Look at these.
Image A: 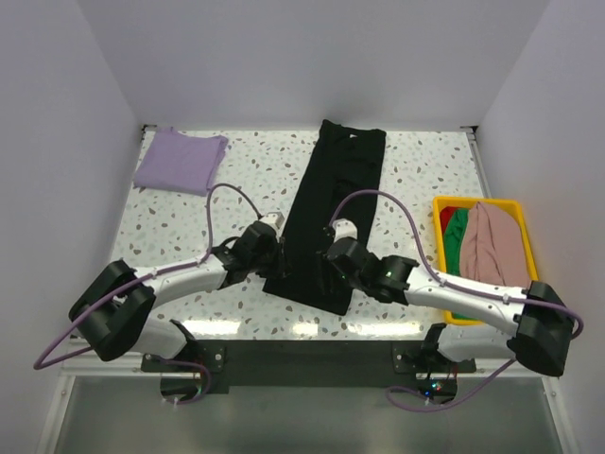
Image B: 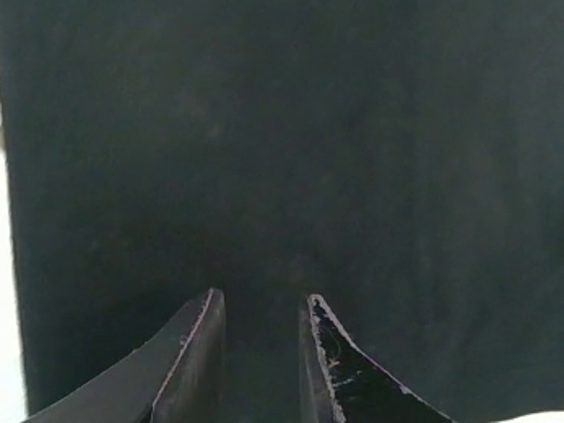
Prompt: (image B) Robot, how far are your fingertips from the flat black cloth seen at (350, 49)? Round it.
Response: ~0.08 metres.

